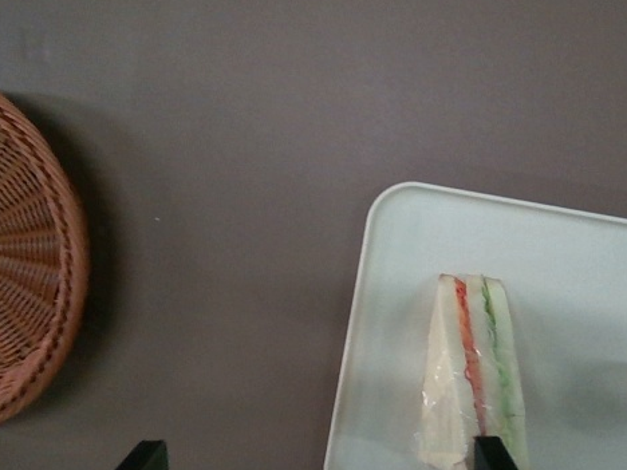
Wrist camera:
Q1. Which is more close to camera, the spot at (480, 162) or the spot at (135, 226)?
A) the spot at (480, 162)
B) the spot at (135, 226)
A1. A)

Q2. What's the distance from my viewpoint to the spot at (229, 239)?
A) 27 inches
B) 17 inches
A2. B)

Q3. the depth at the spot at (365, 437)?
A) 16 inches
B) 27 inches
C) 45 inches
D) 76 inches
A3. A)

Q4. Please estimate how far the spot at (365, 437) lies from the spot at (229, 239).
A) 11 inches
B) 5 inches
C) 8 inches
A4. C)

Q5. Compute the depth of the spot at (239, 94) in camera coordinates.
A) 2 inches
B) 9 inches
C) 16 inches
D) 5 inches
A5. C)

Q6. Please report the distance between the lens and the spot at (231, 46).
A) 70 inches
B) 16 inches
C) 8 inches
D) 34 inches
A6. B)

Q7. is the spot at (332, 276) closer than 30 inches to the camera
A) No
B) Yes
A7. B)

